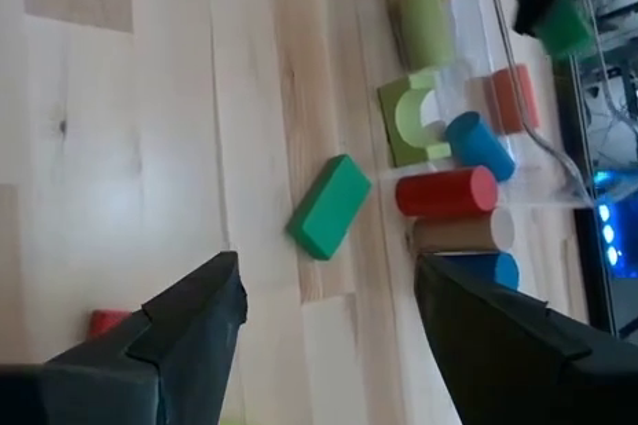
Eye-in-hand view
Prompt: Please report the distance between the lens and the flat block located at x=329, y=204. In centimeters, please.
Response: 26.1cm

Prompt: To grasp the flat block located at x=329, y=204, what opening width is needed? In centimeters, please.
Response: 3.2cm

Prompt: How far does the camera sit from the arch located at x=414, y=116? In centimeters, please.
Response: 32.4cm

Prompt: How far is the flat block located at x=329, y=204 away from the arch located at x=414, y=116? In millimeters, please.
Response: 111mm

